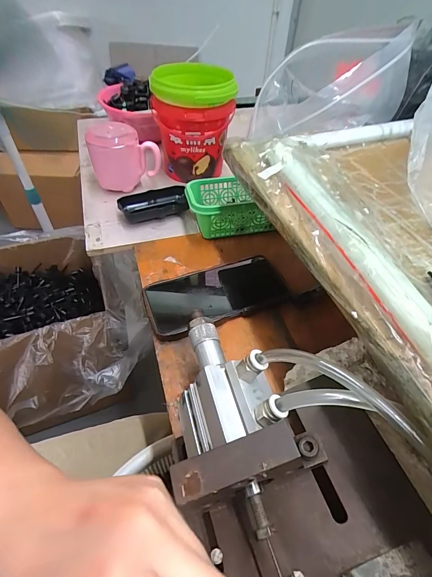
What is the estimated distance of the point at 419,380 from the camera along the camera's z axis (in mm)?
158

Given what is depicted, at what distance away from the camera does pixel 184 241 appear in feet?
1.46

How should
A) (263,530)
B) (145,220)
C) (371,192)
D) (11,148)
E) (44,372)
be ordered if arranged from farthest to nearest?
(11,148) > (44,372) > (145,220) > (371,192) > (263,530)

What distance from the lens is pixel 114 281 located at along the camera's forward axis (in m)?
0.85

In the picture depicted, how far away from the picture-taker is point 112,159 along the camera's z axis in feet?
1.55

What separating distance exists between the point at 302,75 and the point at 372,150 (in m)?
0.24

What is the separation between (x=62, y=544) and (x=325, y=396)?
14.1 centimetres

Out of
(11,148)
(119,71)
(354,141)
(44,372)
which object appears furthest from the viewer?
(11,148)

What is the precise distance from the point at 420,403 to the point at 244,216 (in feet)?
1.04

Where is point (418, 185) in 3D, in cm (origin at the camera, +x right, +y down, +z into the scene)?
(19.0, -9.7, 29.0)

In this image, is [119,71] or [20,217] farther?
[20,217]

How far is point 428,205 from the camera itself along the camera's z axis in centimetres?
27.4

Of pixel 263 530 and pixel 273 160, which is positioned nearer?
pixel 263 530

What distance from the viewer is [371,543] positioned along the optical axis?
18.4 cm

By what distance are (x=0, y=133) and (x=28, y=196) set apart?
0.740 feet

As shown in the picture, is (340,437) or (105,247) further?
(105,247)

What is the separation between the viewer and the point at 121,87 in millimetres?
658

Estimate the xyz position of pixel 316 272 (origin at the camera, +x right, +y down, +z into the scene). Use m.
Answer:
(0.073, -0.012, 0.224)

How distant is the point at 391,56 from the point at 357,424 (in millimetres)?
437

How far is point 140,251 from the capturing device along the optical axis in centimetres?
42.4

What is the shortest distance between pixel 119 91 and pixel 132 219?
37.4cm

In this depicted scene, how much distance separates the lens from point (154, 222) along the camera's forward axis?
1.564 ft

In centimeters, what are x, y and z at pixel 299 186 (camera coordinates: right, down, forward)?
(7.3, -9.0, 27.2)
